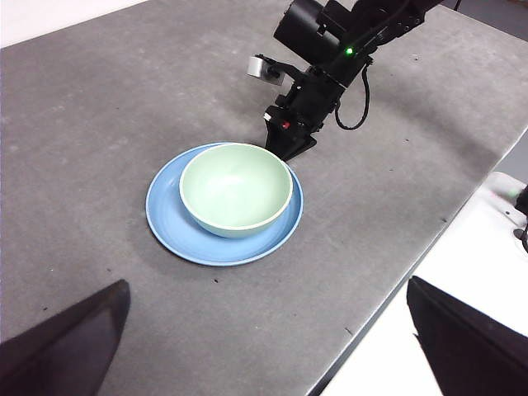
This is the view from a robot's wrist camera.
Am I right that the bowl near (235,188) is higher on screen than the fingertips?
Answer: Yes.
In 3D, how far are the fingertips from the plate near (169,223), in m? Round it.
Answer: It measures 0.37 m.
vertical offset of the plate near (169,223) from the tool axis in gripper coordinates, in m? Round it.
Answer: The gripper should go 0.12 m down.
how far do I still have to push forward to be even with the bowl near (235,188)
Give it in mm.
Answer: Estimated 383 mm.
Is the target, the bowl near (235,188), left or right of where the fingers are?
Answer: My answer: left.
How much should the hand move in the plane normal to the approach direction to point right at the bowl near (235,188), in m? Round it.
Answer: Move the gripper 0.05 m left and 0.10 m down.
